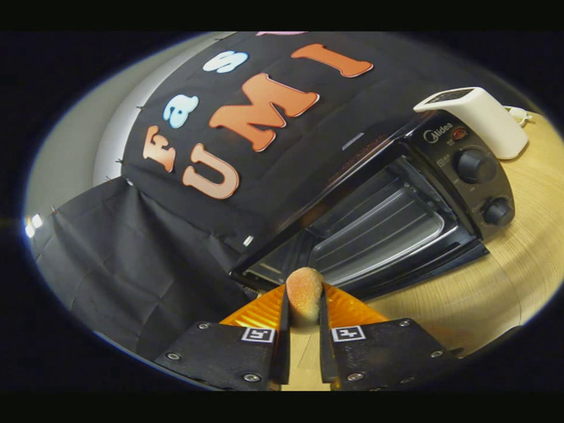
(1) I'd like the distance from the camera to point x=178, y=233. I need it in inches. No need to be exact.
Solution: 40 inches
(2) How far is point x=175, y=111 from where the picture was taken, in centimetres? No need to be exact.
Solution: 66 centimetres
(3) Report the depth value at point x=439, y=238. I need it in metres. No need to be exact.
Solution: 0.15 metres
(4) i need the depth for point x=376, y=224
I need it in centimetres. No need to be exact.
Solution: 27 centimetres
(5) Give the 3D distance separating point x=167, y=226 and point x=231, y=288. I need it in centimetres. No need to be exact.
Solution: 56 centimetres
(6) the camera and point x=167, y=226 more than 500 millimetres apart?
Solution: yes
